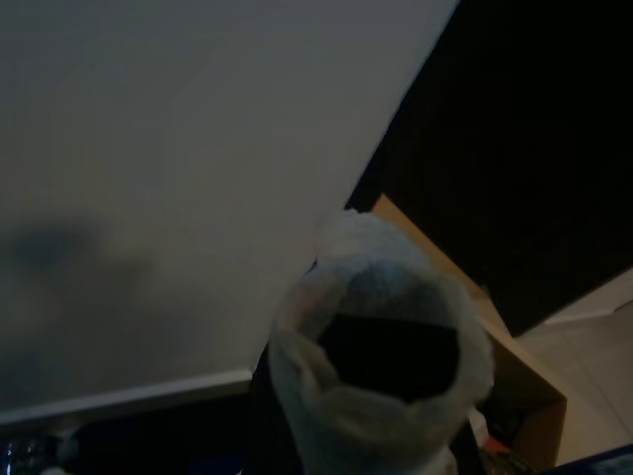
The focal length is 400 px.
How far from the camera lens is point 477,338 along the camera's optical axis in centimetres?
8.6

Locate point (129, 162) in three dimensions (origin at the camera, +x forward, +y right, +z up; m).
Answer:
(0.254, -0.122, 0.046)

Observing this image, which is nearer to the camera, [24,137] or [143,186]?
[24,137]

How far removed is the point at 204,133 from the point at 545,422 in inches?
34.00

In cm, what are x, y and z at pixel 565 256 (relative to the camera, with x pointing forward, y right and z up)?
(94.2, 57.7, -5.1)

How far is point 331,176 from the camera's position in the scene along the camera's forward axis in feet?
1.10

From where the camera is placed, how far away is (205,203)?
311 millimetres

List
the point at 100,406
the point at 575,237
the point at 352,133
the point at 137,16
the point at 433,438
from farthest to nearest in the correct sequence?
the point at 575,237 > the point at 100,406 > the point at 352,133 > the point at 137,16 > the point at 433,438

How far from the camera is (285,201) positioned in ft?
1.13

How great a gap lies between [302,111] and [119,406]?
56.3 cm

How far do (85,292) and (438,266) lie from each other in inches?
37.70

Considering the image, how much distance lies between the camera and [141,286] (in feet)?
1.24

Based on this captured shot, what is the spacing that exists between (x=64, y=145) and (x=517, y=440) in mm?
934

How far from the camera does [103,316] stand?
0.40m

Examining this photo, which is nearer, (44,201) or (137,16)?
(137,16)

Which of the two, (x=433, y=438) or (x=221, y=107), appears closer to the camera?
(x=433, y=438)

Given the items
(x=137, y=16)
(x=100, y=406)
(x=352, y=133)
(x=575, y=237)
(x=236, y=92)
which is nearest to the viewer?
(x=137, y=16)

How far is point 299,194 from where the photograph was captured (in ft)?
1.12

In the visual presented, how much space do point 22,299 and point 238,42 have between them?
285mm

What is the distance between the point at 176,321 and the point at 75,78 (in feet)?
1.04

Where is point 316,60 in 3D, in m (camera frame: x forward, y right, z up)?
(0.237, -0.002, 0.103)

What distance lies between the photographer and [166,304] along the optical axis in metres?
0.42

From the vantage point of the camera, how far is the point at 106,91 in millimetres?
209
